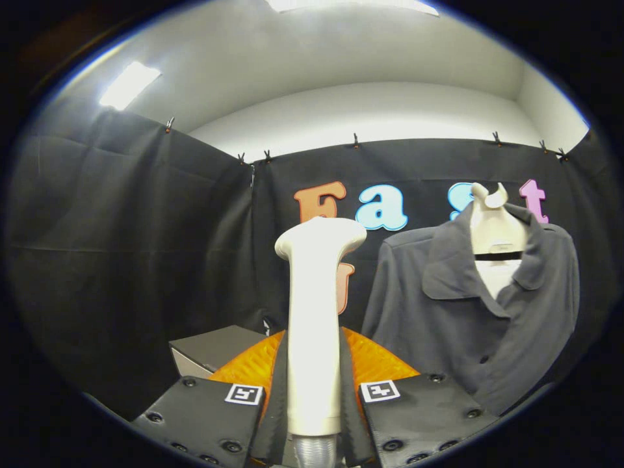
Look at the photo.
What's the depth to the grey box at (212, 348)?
Close to 494 millimetres.
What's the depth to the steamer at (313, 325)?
Close to 113 millimetres.
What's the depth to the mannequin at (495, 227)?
Close to 253 millimetres.
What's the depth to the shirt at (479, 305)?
Close to 219 millimetres.
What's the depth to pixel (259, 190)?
Close to 1268 millimetres.
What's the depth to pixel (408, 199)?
Close to 897 millimetres.
